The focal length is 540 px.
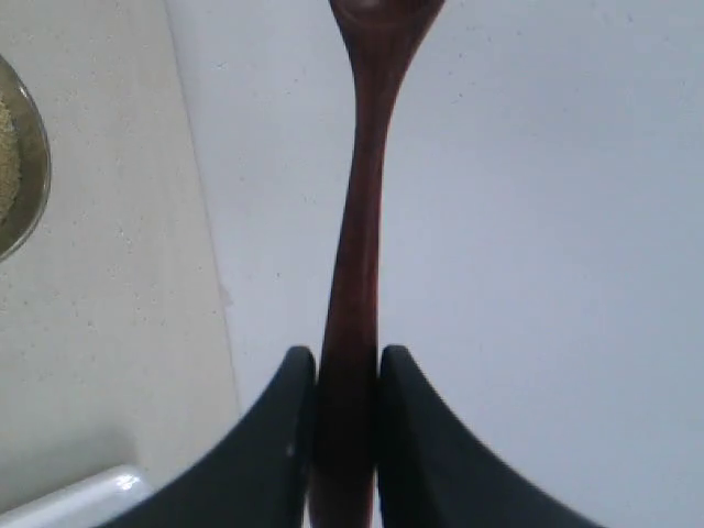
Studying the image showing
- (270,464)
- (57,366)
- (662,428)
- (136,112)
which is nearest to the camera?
(270,464)

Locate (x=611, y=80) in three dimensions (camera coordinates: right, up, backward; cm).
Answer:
(18.5, 11.4, -38.8)

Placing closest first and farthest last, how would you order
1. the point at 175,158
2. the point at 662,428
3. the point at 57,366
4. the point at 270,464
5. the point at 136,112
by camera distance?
the point at 270,464 < the point at 57,366 < the point at 662,428 < the point at 136,112 < the point at 175,158

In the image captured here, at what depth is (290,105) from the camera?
0.498 metres

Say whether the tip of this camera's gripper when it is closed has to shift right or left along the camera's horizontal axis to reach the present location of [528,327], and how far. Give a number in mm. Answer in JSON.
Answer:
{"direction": "right", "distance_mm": 140}

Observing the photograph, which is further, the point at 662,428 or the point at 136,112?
the point at 136,112

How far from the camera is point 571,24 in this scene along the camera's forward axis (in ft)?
1.295

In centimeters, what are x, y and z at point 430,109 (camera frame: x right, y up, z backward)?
(6.6, 10.7, -44.1)

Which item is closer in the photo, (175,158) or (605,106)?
(605,106)

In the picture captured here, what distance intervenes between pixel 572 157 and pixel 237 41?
1.052 ft

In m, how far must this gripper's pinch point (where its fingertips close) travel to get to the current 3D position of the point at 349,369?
0.021

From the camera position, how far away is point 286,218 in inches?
19.93

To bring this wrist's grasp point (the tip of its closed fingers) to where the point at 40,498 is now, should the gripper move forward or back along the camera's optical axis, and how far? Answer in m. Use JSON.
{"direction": "forward", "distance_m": 0.211}

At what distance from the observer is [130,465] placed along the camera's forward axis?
1.311 ft

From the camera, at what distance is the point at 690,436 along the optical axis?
383 millimetres

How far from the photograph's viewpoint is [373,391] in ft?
0.334

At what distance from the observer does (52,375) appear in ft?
1.164

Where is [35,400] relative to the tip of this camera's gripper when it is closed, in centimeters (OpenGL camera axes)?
(-19.5, -6.8, -22.1)

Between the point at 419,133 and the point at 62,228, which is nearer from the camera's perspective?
the point at 62,228

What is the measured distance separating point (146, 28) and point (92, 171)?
0.170 m

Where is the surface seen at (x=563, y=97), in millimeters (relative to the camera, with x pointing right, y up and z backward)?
(157, 106, -401)

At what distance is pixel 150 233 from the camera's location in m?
0.459

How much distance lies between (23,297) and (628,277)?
0.409 meters

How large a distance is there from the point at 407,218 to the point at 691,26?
0.237m

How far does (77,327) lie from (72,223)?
7.3 cm

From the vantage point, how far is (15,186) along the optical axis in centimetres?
29.9
